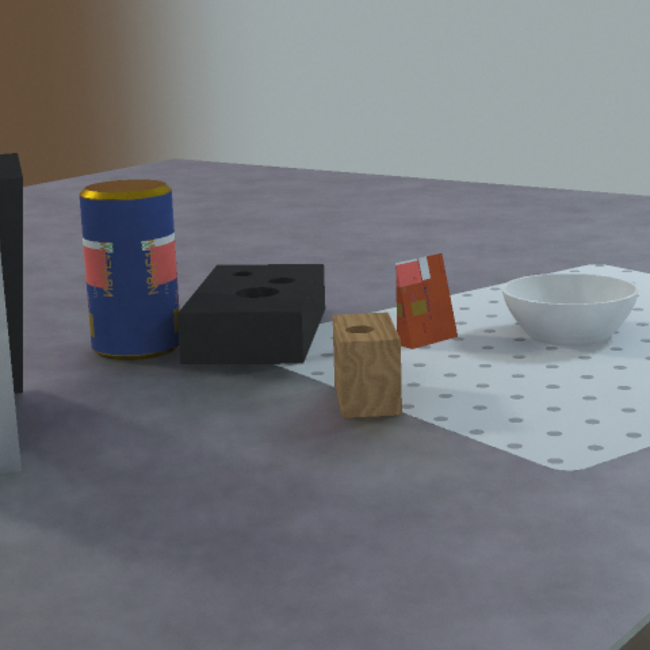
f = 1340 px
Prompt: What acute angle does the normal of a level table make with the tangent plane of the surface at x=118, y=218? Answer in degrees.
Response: Around 0 degrees.

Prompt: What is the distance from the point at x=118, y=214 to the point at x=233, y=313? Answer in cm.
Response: Around 10.6 cm.

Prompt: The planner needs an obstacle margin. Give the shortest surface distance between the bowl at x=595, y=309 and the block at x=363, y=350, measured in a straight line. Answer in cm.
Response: Around 12.3 cm.

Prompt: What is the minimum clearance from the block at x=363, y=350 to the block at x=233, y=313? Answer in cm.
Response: Around 5.6 cm.

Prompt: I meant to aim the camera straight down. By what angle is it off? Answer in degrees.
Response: Around 75 degrees.

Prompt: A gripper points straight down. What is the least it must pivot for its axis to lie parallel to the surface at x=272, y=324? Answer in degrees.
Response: Around 0 degrees.

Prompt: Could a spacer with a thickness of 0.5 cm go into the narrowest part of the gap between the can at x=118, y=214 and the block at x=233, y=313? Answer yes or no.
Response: Yes.

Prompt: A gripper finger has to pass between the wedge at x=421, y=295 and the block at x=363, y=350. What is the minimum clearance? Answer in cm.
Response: Around 8.0 cm.

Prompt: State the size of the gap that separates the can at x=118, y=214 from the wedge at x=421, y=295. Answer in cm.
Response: Around 16.0 cm.

